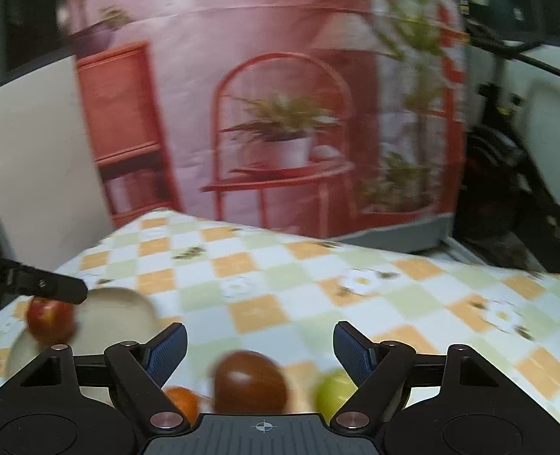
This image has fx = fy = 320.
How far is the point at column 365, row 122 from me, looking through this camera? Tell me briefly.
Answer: Estimated at 36.7 in.
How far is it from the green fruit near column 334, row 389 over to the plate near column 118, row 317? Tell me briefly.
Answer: Around 10.3 in, point to point.
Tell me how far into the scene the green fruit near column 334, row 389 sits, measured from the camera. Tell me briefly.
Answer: About 7.8 in from the camera.
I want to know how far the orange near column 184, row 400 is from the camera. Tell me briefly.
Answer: Depth: 8.1 in.
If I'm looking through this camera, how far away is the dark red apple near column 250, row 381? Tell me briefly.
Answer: The depth is 7.6 in.
